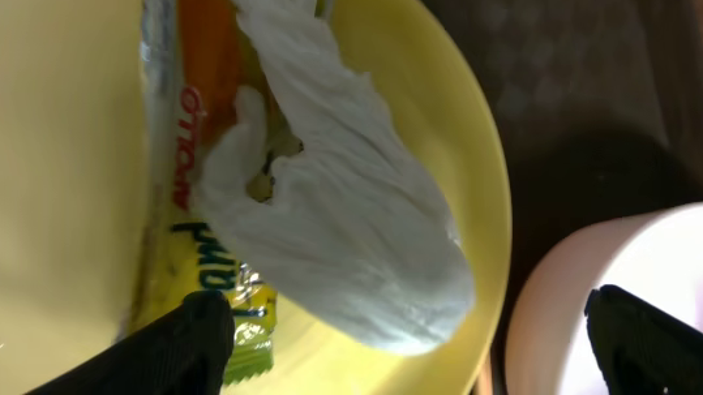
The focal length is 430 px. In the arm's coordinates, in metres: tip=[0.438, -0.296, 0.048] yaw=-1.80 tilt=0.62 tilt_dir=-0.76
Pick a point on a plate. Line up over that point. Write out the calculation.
Plate: pixel (65, 127)
Where the gripper would land: (379, 292)
Offset right in the image ≈ -0.082 m
Offset up in the image ≈ 0.044 m
Image right, in the arm's axes = (cos(yaw), sin(yaw)) = (cos(-1.80), sin(-1.80)) = (-0.227, -0.974)
Image up, in the arm's axes = (-sin(yaw), cos(yaw)) = (0.974, -0.227)
Move = offset right × image right + offset up × image up = -0.082 × (-0.227, -0.974) + 0.044 × (0.974, -0.227) = (0.061, 0.070) m
New position = tip + move = (0.438, -0.296) + (0.061, 0.070) = (0.499, -0.226) m
Distance to move = √(0.061² + 0.070²) = 0.093 m
Lined up already (within 0.02 m)? 0.093 ≥ 0.02, so no
